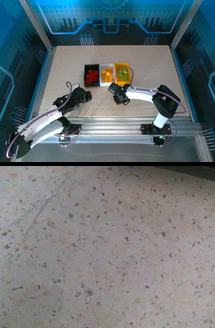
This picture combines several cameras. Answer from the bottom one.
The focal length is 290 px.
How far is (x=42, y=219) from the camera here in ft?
0.63

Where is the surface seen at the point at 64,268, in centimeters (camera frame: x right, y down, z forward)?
(-2.8, 1.4, 19.0)

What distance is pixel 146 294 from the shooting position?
0.20m

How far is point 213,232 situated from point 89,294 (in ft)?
0.35

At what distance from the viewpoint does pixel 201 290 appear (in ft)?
0.68

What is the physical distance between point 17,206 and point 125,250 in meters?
0.08

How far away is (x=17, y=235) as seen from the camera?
0.615ft

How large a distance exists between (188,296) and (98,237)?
0.08 m

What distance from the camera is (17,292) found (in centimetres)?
18.2

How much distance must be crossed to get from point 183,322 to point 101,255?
7.4cm

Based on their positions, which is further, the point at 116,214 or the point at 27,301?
the point at 116,214

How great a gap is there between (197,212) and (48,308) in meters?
0.13

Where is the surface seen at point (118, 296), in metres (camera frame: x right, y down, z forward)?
(0.007, 0.033, 0.195)

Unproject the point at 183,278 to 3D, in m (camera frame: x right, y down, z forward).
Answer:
(0.055, 0.023, 0.207)

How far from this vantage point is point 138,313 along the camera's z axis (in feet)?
0.64

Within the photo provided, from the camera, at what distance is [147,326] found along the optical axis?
0.641 feet

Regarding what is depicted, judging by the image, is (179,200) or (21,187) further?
(179,200)

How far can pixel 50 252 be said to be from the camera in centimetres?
19.0

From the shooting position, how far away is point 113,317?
192 millimetres

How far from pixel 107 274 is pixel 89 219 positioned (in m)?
0.04
